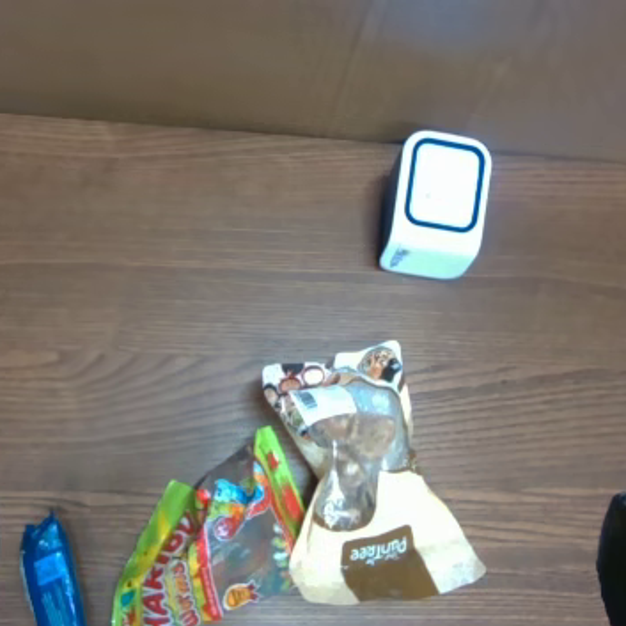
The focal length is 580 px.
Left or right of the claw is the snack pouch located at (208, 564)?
Hmm, left.

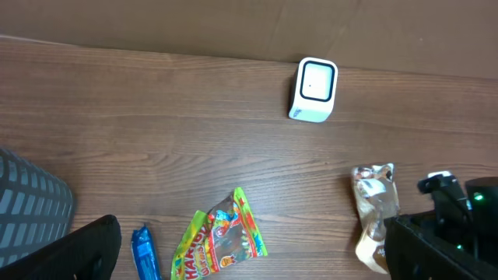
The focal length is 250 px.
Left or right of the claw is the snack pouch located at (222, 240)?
Hmm, left.

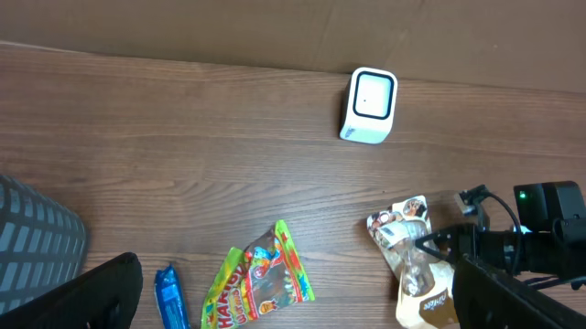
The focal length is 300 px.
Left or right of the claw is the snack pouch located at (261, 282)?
Hmm, left.

